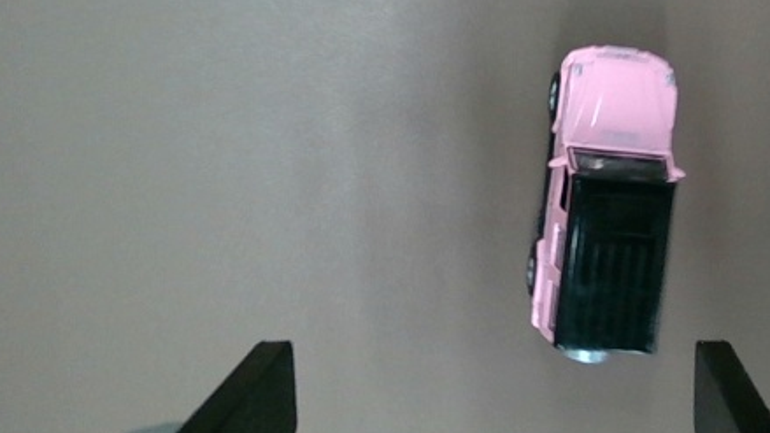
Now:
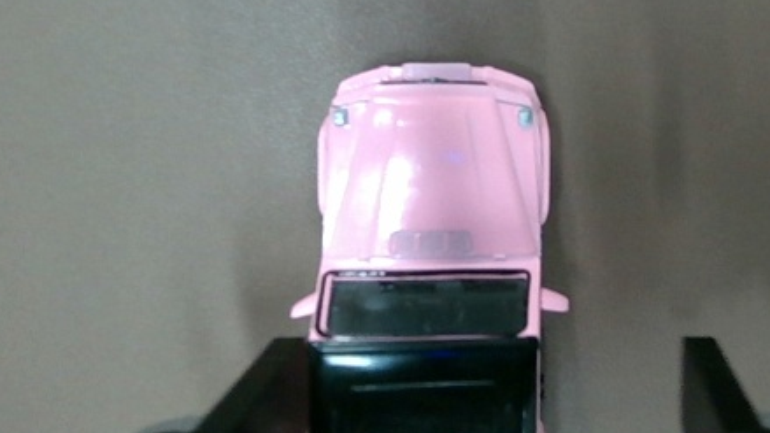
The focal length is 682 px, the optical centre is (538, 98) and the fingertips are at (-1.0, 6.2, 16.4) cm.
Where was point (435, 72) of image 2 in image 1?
[621, 54]
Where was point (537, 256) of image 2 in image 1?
[670, 150]
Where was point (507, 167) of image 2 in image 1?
[658, 105]
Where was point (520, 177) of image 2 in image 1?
[663, 111]
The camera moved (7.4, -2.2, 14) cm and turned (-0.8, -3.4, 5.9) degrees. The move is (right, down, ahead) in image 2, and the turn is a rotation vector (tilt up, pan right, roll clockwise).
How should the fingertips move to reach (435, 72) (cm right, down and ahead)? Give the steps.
Match in image 1: (621, 54)
Lens distortion: small
With the camera's turn undone = (621, 54) rotated by (0.8, 3.4, -5.9) degrees = (657, 34)
Disparity in x = 657 - 435 = 222 px
Pixels from centre = 657 - 538 = 119 px
Depth = (focal length × move right - pixels from centre × move ahead) / disparity = (682 × 7.4 - 119 × 14) / 222 = (5046.8 - 1666) / 222 = 3380.8 / 222 = 15.2 cm
Right of the camera = (x - centre x) × depth / focal length = (435 - 538) × 15.2 / 682 = -2.3 cm
Down from the camera = (y - centre y) × depth / focal length = (72 - 98) × 15.2 / 682 = -0.6 cm
From the fingertips = (right, down, depth) - fingertips = (-2.3, -0.6, 15.2) - (-1.0, 6.2, 16.4) = (-1.3, -6.8, -1.2) cm
Would closing now pinch that exact spot? no
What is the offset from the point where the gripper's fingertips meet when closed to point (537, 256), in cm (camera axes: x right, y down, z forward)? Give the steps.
Match in image 1: (670, 150)
Lens distortion: small
With the camera's turn undone = (670, 150) rotated by (0.8, 3.4, -5.9) degrees = (717, 125)
Disparity in x = 717 - 537 = 180 px
Pixels from centre = 717 - 538 = 179 px
Depth = (focal length × move right - pixels from centre × move ahead) / disparity = (682 × 7.4 - 179 × 14) / 180 = (5046.8 - 2506) / 180 = 2540.8 / 180 = 14.1 cm
Right of the camera = (x - centre x) × depth / focal length = (537 - 538) × 14.1 / 682 = 0.0 cm
Down from the camera = (y - centre y) × depth / focal length = (256 - 98) × 14.1 / 682 = 3.3 cm
From the fingertips = (right, down, depth) - fingertips = (0.0, 3.3, 14.1) - (-1.0, 6.2, 16.4) = (1.0, -2.9, -2.3) cm
Would closing now pinch that exact spot? no
